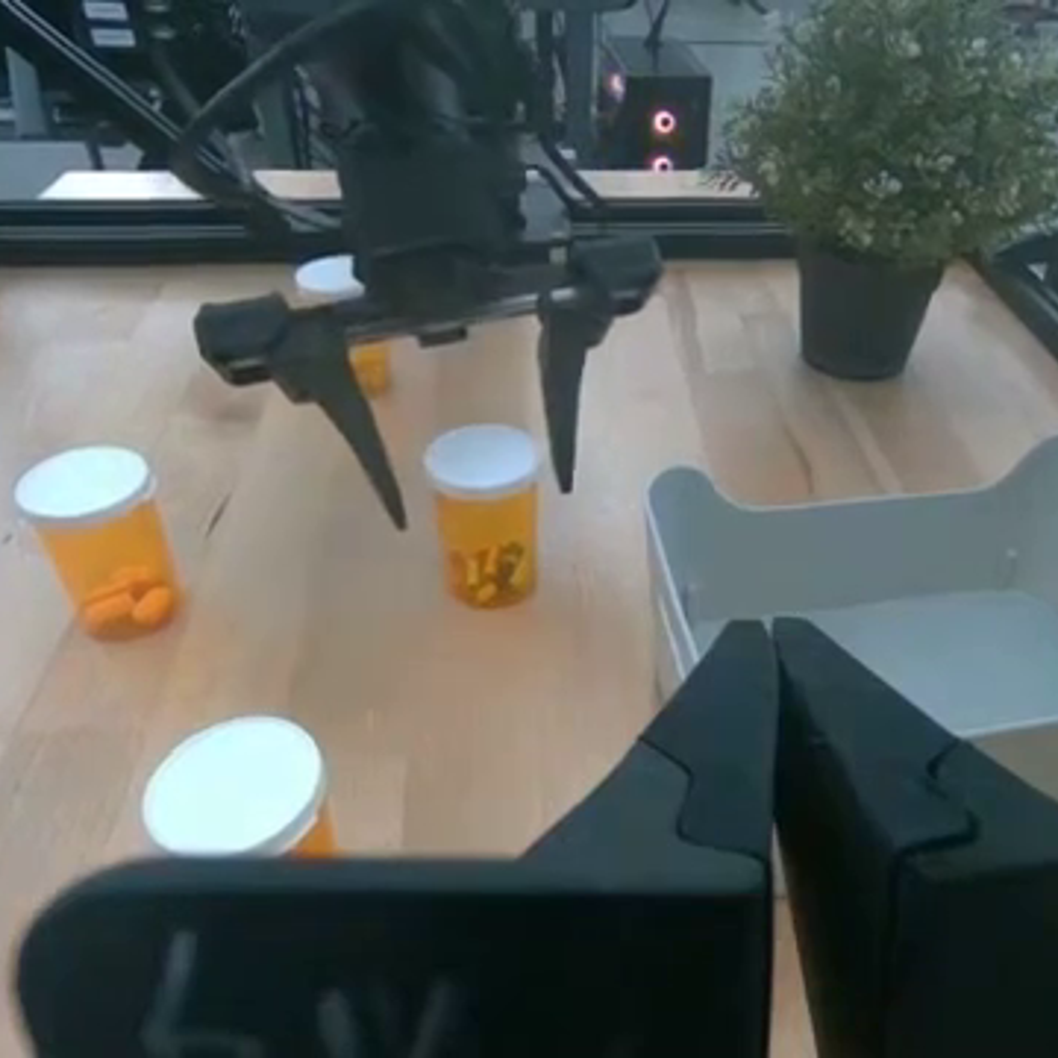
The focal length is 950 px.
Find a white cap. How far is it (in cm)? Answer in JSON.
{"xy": [239, 783], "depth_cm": 25.4}
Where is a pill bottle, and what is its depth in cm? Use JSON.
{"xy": [89, 489], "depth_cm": 35.3}
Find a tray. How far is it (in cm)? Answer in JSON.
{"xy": [991, 589], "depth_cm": 42.0}
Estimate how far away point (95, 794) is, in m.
0.320
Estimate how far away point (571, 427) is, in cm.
40.6
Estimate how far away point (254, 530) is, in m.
0.433
